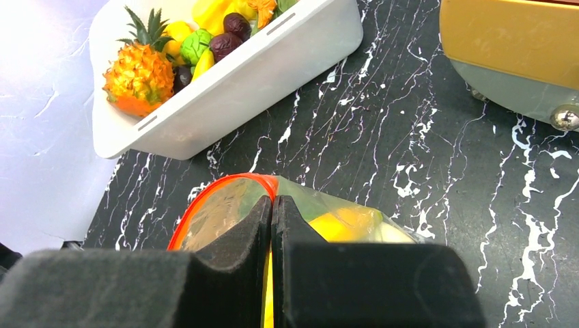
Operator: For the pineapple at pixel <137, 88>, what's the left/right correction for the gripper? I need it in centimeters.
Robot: 20.7 cm left
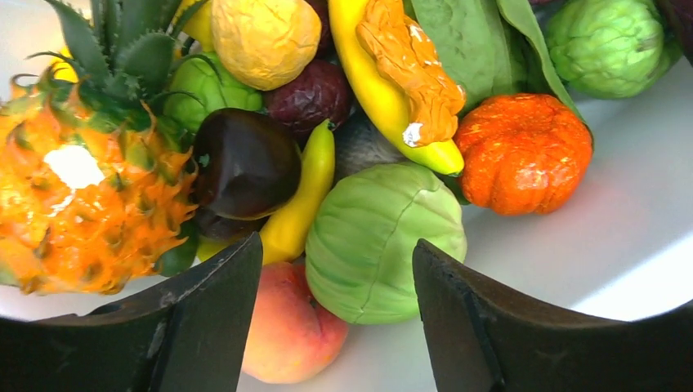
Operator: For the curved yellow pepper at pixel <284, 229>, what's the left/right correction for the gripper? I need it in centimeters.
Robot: 3.4 cm left
